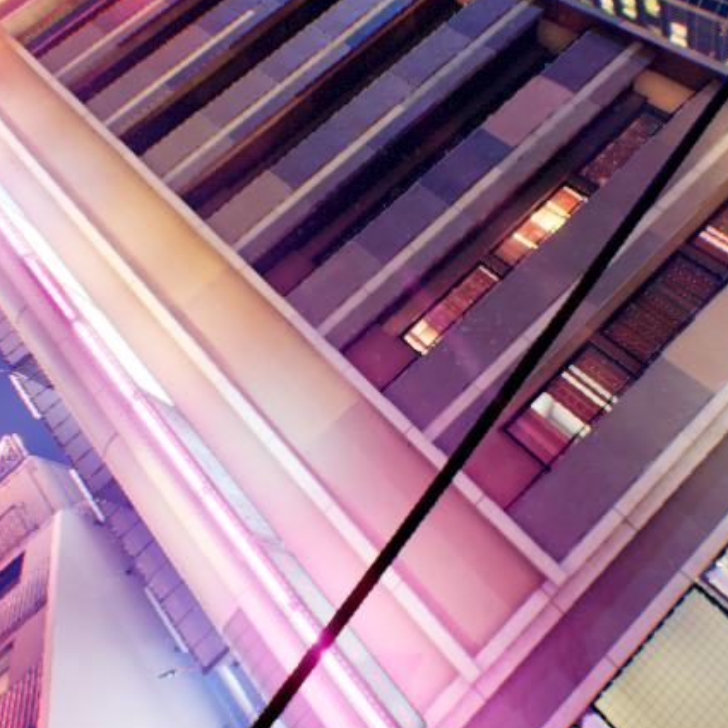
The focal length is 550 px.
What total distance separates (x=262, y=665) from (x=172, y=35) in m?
18.4

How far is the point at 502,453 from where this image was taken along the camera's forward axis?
1075 centimetres

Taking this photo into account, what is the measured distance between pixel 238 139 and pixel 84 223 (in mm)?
4292

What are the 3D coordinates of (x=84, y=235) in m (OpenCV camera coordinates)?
(-6.91, -3.21, 14.11)

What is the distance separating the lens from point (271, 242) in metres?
12.5

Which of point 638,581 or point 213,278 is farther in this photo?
point 213,278

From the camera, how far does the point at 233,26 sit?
52.2 ft

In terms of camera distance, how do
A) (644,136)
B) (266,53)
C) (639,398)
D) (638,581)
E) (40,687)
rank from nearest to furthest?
(638,581)
(639,398)
(40,687)
(644,136)
(266,53)

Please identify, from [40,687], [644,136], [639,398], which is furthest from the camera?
[644,136]

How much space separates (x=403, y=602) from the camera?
875cm

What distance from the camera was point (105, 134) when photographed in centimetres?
1499

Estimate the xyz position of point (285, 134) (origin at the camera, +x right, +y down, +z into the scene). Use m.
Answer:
(-2.14, -6.41, 15.44)

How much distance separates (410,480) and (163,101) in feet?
41.1

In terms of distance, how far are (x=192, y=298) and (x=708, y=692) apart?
16.0m

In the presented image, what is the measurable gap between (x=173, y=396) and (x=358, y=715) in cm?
712

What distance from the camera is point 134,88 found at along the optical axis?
620 inches

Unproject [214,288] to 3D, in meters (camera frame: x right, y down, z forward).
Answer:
(-3.30, -1.70, 12.53)

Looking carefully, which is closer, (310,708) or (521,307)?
(310,708)

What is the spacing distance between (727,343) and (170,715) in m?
14.8

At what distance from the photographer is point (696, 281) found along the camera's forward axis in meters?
11.5

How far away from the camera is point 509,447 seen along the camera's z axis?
423 inches

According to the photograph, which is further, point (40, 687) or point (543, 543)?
point (40, 687)

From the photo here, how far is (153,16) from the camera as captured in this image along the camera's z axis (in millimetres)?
16952
